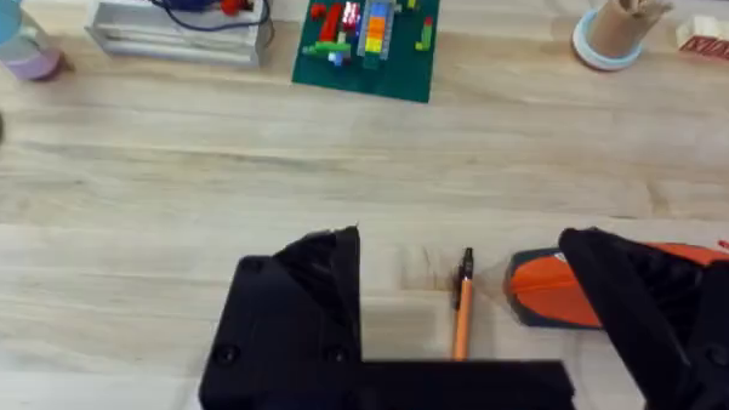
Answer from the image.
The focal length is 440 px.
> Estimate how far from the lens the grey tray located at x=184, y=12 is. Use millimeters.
482 millimeters
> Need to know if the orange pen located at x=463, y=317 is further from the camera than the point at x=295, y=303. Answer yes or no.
yes
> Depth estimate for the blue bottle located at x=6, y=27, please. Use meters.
0.420 meters
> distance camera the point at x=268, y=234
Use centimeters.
45.5 centimeters
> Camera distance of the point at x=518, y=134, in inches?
20.1 inches
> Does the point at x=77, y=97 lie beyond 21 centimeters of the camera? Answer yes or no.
yes
